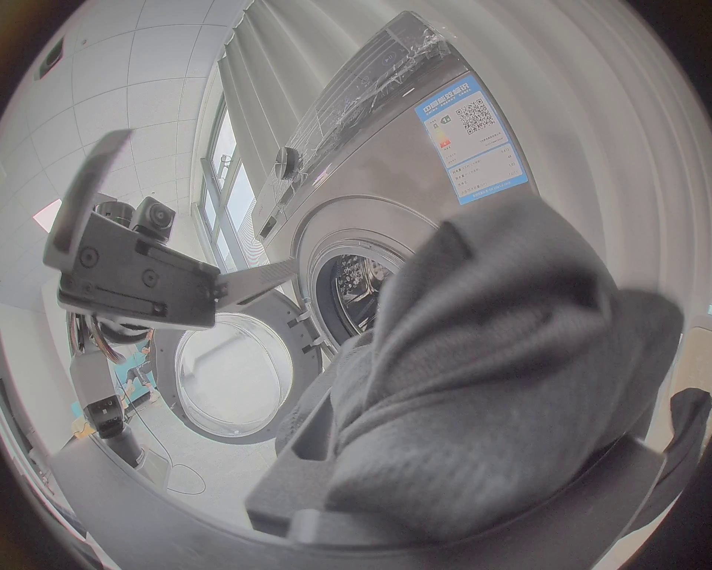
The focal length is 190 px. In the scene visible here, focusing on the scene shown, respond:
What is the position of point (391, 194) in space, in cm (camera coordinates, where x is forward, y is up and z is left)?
(20.8, 10.4, -4.0)

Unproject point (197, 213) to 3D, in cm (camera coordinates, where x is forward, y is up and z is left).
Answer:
(297.9, 140.3, 314.1)

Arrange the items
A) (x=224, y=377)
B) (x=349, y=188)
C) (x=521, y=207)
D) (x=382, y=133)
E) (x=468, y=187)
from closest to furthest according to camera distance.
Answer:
(x=521, y=207) → (x=468, y=187) → (x=382, y=133) → (x=349, y=188) → (x=224, y=377)

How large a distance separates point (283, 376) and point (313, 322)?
15.7 centimetres

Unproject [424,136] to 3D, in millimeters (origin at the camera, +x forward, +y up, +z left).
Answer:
(154, 146, -66)

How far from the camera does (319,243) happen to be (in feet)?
1.15

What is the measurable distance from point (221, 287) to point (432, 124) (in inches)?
9.04

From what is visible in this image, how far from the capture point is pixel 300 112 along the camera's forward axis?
68.9 cm

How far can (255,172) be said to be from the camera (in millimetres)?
1036

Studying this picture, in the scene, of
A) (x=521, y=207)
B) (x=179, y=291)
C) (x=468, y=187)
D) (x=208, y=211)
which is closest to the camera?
(x=179, y=291)

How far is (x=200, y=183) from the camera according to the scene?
2519 mm

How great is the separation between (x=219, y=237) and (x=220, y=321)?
11.398 feet

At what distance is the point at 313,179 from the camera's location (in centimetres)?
27.3

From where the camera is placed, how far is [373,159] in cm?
20.0

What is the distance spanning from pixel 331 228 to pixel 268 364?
34.2cm

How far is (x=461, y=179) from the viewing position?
15.2 centimetres

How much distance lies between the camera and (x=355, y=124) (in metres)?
0.19

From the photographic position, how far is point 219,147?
181.6 centimetres

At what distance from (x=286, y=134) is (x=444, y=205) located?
1.01m

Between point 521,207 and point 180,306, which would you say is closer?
point 180,306

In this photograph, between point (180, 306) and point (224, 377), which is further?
point (224, 377)

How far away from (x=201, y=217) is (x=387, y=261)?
4.38m

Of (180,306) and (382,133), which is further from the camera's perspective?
(382,133)
